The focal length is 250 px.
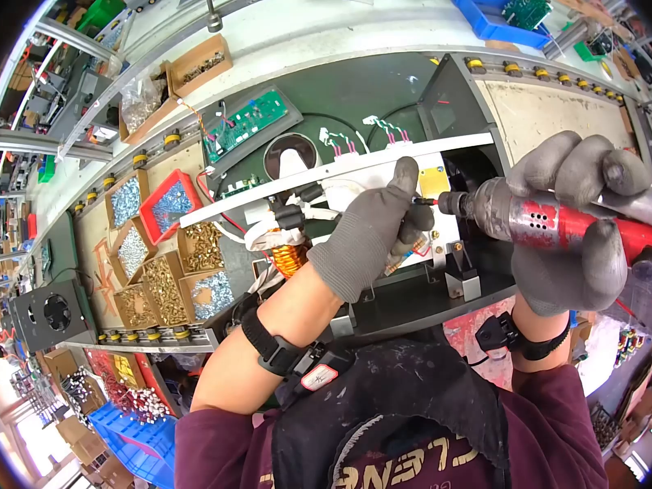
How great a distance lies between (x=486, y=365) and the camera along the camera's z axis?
0.529m

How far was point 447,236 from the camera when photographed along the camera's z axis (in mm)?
303

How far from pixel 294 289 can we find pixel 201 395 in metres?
0.158

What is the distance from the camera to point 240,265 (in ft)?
1.800

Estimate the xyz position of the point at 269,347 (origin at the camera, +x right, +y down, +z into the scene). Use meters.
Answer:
(-0.050, 0.090, 0.204)

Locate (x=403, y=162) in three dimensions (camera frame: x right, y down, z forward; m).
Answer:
(0.065, -0.070, 0.198)

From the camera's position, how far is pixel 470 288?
271 mm

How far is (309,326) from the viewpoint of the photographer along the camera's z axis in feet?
0.706

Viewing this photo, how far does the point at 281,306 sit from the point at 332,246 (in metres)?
0.068

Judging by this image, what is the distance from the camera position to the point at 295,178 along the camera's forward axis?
10.81 inches

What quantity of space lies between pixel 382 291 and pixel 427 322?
22.1 centimetres

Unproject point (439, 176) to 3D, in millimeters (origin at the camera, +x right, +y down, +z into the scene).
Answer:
(143, -87, 288)

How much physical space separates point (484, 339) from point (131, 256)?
3.160 ft

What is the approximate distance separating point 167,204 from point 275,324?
0.639 metres

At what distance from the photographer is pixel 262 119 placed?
0.471 m

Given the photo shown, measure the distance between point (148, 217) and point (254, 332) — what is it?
2.158 ft

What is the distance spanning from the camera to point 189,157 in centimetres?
62.6

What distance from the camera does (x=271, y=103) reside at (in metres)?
0.473
